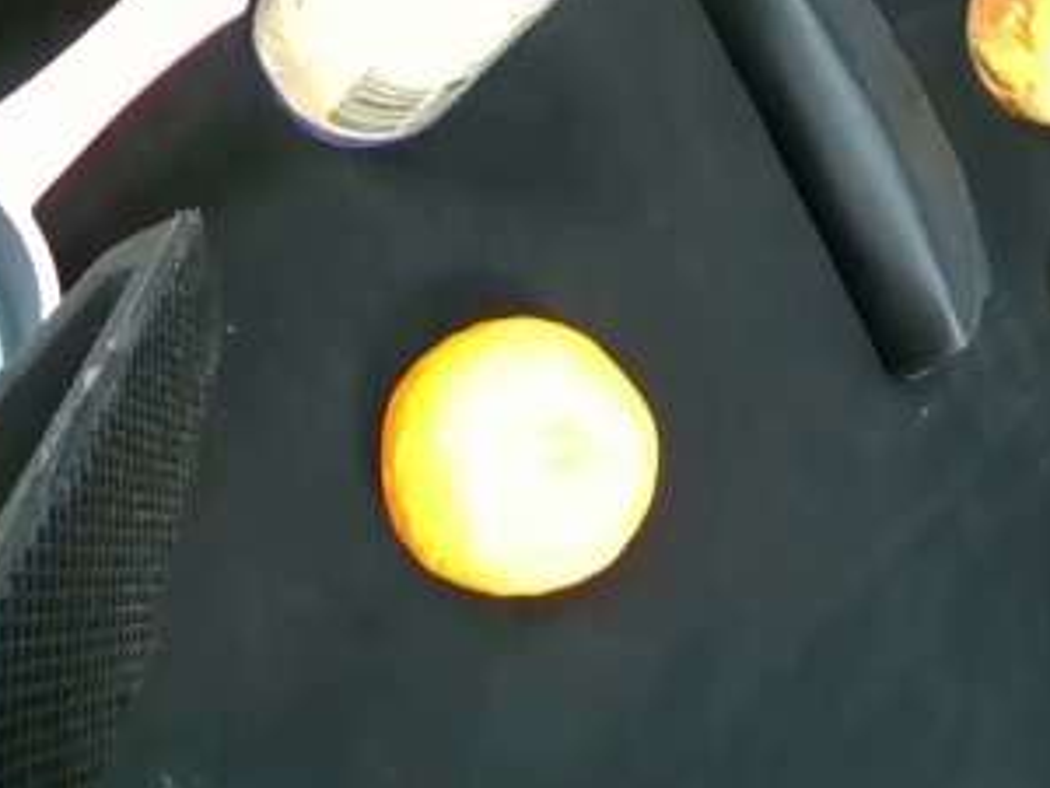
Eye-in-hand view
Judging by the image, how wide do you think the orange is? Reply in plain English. 7.2 cm or so.
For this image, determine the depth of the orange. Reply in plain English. 28.7 cm from the camera.
